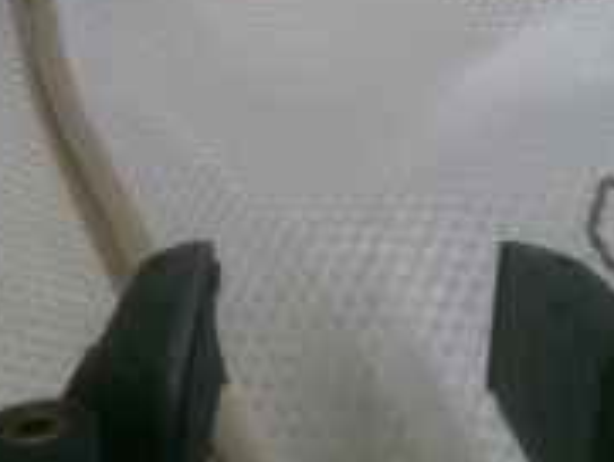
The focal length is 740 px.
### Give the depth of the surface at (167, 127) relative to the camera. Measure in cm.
19.7

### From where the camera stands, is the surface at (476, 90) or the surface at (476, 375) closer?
surface at (476, 375)

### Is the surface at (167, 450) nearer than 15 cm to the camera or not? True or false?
true

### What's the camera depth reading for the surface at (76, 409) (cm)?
6.9

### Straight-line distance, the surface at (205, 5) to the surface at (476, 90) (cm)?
8.5

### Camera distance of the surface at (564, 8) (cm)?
22.3

